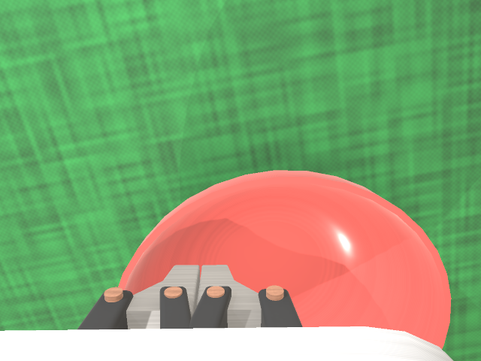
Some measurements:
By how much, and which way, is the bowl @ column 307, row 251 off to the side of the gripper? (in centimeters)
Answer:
5.5 cm right.
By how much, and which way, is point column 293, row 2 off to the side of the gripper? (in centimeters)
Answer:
4.0 cm right.
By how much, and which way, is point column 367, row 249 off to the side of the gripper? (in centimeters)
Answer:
8.7 cm right.
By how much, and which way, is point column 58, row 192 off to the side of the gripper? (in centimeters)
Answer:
9.0 cm left.
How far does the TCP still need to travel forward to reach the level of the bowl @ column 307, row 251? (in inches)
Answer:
4.4 in.
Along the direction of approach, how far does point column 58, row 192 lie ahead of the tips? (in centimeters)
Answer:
11.1 cm.
